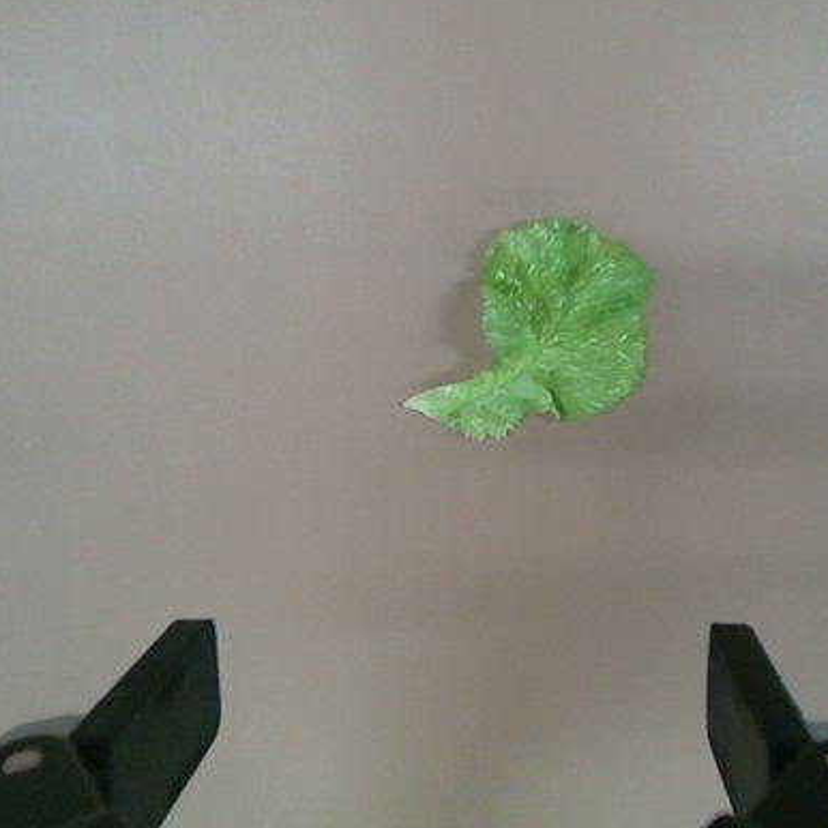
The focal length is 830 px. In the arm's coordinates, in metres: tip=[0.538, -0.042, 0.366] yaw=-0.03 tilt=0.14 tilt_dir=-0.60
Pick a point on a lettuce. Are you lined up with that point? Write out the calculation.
Lettuce: pixel (565, 322)
Going straight down, the gripper lands at: (431, 362)
Offset right in the image ≈ 0.084 m
Offset up in the image ≈ 0.025 m
Image right, in the arm's axes = (cos(yaw), sin(yaw)) = (cos(-0.03), sin(-0.03)) = (1.000, -0.030)
Image up, in the arm's axes = (-sin(yaw), cos(yaw)) = (0.030, 1.000)
Move = offset right · image right + offset up · image up = 0.084 · (1.000, -0.030) + 0.025 · (0.030, 1.000) = (0.085, 0.022) m
Goal = tip + move = (0.538, -0.042) + (0.085, 0.022) = (0.623, -0.020) m
Length of the move = √(0.085² + 0.022²) = 0.088 m
Lined up (within 0.02 m)? 0.088 ≥ 0.02, so no
